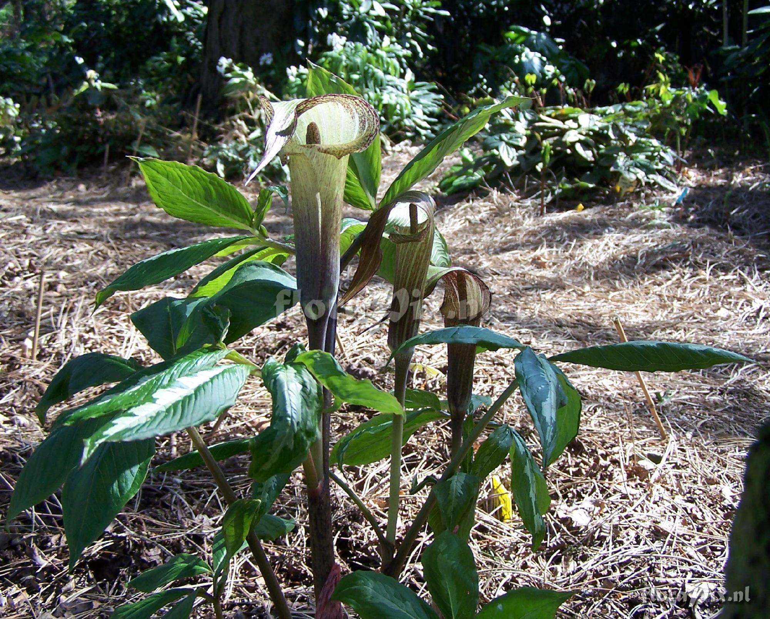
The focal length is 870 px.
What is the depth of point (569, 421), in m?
0.563
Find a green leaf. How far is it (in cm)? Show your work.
Pixel: (651, 357)
Opposite edges: (551, 357), (754, 362)
Size in pixels = √((754 - 551)² + (362 - 357)²) = 203 px
Real size ≈ 12.1 cm
Distance = focal length · real size / size in pixels = 870 · 12.1 / 203 = 51.9 cm
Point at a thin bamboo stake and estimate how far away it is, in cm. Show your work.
Pixel: (641, 383)
Opposite edges: (615, 316), (664, 440)
Size in pixels = √((664 - 615)² + (440 - 316)²) = 133 px
Real size ≈ 13.9 cm
Distance = focal length · real size / size in pixels = 870 · 13.9 / 133 = 90.9 cm
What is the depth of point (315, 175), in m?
0.553
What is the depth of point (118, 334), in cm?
116.1
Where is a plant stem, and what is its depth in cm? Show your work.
Pixel: (446, 476)
Opposite edges: (387, 574), (513, 380)
Size in pixels = √((513 - 387)² + (574 - 380)²) = 231 px
Real size ≈ 16.1 cm
Distance = focal length · real size / size in pixels = 870 · 16.1 / 231 = 60.6 cm
